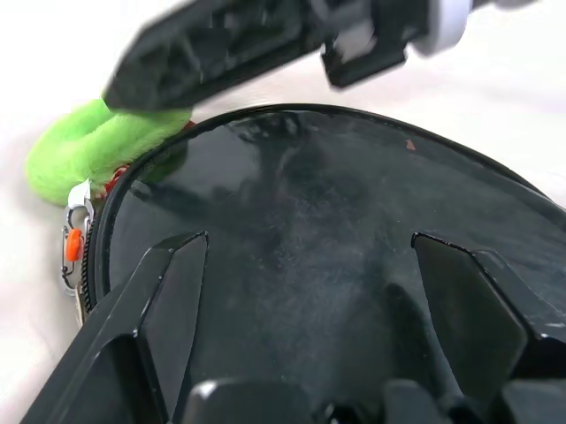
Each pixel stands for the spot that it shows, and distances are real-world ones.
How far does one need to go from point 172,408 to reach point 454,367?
6.2 cm

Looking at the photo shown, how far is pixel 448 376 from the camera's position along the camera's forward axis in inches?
3.69

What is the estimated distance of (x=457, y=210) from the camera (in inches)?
5.73

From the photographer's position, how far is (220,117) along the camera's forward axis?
170mm

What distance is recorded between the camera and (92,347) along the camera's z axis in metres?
0.056

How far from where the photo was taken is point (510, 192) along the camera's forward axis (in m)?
0.155

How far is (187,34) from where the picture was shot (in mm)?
106

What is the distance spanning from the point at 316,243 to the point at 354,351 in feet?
0.129

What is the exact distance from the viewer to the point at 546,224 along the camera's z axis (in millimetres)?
144

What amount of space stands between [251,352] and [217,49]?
3.64 inches

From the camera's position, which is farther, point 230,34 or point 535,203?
point 535,203

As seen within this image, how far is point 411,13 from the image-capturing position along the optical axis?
110 millimetres

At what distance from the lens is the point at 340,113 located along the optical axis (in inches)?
7.14

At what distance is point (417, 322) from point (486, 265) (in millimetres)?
38

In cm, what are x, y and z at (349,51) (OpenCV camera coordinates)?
(2.3, -5.6, 12.0)

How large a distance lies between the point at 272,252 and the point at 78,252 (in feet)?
0.213

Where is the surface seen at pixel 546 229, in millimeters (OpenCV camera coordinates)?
(110, 7, 143)

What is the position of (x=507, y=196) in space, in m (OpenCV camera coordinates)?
(0.100, -0.007, 0.154)

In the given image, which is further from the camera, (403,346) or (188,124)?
(188,124)

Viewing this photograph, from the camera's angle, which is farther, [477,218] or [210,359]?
[477,218]

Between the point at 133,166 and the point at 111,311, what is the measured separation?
0.284 feet
